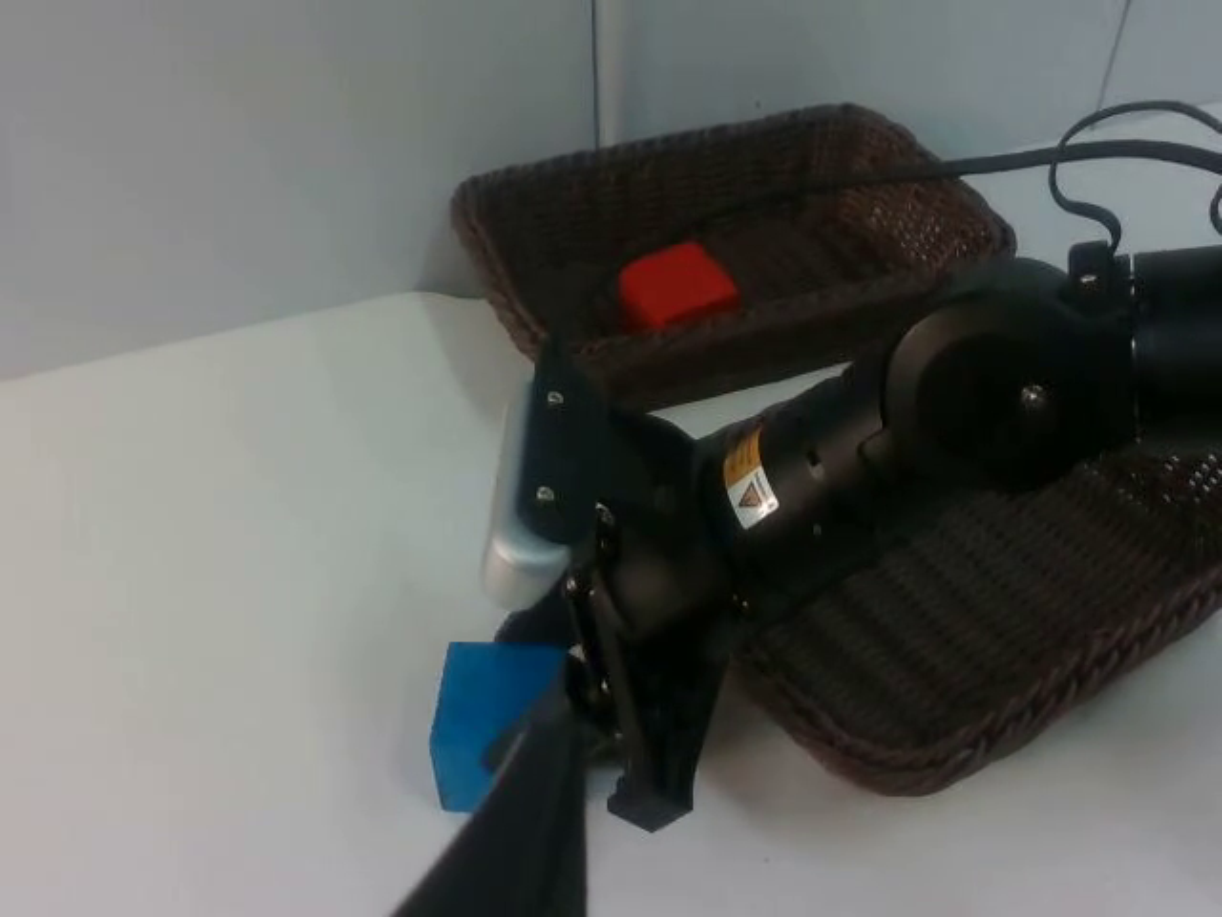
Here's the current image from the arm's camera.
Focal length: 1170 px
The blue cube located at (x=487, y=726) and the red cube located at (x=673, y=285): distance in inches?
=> 11.3
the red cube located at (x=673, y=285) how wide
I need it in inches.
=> 2.3
